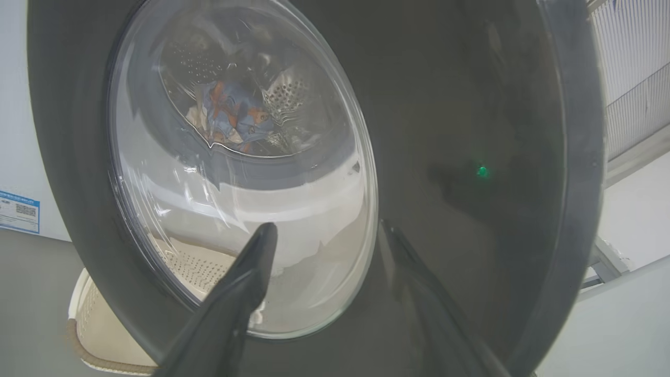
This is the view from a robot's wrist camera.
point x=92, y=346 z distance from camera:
339 mm
